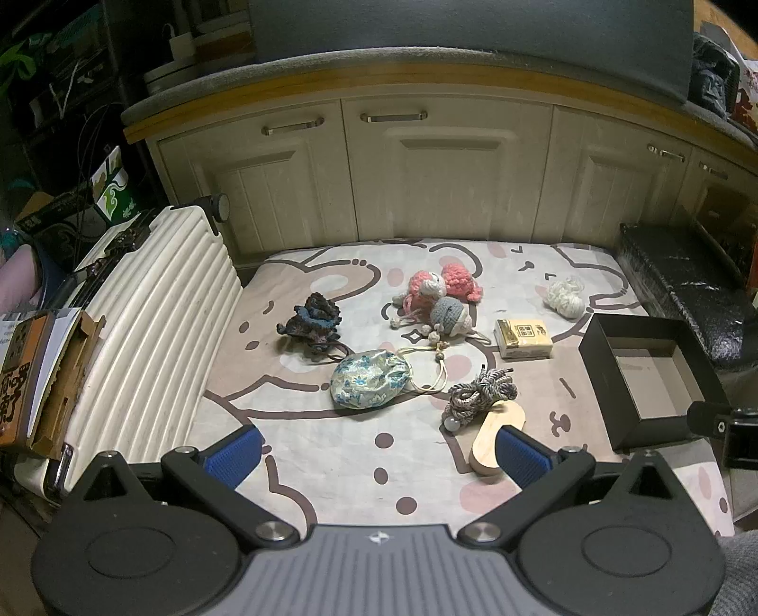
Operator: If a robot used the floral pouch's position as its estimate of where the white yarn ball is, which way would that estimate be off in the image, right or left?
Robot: left
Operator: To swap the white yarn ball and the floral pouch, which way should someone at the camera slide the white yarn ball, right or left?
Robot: left
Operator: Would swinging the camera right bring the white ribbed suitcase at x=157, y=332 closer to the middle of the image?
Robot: no
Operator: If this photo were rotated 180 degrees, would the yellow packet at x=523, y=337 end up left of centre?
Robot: yes
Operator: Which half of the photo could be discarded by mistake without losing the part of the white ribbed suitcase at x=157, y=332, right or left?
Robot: right
